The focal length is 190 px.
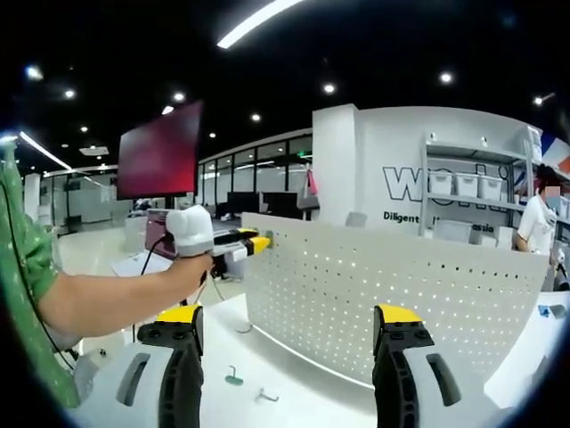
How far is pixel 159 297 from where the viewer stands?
0.224 meters

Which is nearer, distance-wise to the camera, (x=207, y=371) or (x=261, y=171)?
(x=207, y=371)

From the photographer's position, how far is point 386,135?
224.3cm

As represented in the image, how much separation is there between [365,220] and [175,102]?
3900mm

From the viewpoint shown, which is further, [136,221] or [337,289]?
[136,221]

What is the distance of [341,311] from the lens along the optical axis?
0.328 m

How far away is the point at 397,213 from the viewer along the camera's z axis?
229.5 centimetres

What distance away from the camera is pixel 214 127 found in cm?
409.6

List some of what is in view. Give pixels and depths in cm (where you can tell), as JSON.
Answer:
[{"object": "small green hook", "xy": [233, 377], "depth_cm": 32.0}, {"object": "white perforated mounting plate", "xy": [374, 285], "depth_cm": 28.2}, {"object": "small metal hook", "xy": [267, 394]}, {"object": "white table", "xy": [294, 393]}]

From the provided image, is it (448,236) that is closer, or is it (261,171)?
(448,236)

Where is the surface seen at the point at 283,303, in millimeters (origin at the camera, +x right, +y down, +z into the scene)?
(-11, 204, 433)

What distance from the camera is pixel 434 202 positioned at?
1913 millimetres

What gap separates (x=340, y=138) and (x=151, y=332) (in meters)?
2.812

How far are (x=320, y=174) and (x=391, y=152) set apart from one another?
44.18 inches

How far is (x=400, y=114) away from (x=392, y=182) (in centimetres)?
104.4

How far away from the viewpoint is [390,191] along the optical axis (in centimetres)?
233.8

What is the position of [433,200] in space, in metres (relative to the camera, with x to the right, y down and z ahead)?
(1.898, -0.269, 1.918)

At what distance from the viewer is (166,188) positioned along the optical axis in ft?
1.940
